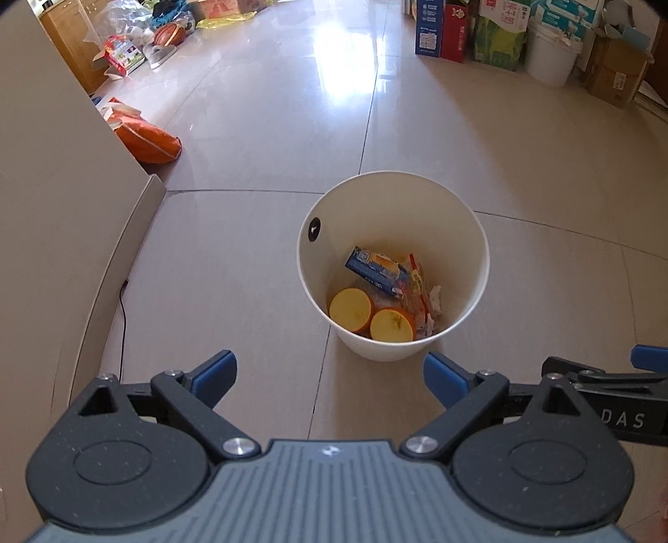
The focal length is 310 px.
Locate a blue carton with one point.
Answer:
[373,270]

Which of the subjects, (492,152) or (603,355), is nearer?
(603,355)

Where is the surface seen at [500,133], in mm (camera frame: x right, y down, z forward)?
(415, -398, 731)

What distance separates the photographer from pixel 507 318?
54.1 centimetres

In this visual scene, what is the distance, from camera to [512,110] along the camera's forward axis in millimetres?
775

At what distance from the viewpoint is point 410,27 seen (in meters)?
1.038

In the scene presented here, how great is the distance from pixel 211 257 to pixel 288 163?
0.311m

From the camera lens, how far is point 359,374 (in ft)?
1.741

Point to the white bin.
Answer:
(476, 267)

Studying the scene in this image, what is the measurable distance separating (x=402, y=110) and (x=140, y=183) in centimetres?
80.2

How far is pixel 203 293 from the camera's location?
60.8 centimetres

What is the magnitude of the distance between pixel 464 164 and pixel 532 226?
0.229 m

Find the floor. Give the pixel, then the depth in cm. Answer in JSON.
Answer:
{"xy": [259, 124], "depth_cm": 81.2}

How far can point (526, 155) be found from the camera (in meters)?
0.698

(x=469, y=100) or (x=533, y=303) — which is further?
(x=469, y=100)

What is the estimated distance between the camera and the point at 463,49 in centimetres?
82.4

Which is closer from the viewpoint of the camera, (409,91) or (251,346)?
(251,346)

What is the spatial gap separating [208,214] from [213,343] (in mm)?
335

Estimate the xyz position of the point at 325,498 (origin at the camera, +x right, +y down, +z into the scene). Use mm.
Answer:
(-6, 41, 41)

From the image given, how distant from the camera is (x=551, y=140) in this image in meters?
0.725
